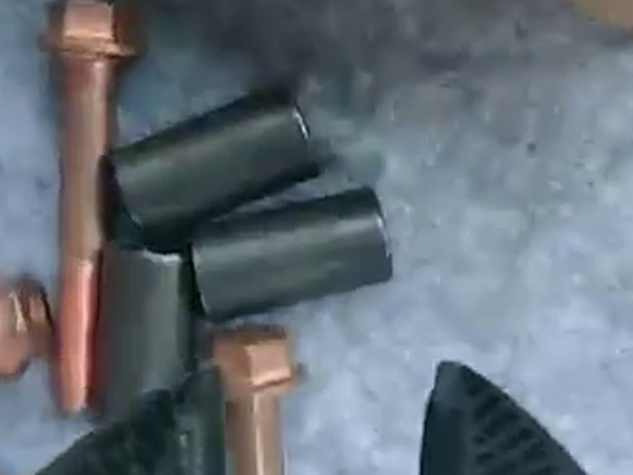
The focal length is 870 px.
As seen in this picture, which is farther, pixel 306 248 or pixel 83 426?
pixel 83 426

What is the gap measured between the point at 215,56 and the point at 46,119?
0.034 meters

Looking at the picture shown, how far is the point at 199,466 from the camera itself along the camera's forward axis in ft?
0.367

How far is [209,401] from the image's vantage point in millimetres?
117

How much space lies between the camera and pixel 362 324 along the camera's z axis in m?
0.169

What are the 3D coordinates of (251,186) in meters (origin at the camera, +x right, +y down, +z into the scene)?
(-0.012, -0.009, 0.156)

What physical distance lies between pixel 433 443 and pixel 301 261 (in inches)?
1.80

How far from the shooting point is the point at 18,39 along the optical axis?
0.536 feet

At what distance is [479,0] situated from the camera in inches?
6.36

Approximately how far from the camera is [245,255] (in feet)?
0.499

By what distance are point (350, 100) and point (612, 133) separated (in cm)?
4.9

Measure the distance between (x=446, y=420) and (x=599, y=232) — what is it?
0.220 feet

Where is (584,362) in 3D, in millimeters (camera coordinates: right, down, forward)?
(51, 24, 168)

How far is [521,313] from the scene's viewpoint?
0.550 ft

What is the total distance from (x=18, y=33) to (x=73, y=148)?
2.6cm

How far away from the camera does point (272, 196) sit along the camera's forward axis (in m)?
0.163

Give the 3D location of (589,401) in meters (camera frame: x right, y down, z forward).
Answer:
(0.053, 0.031, 0.169)

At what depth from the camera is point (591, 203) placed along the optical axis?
0.542ft
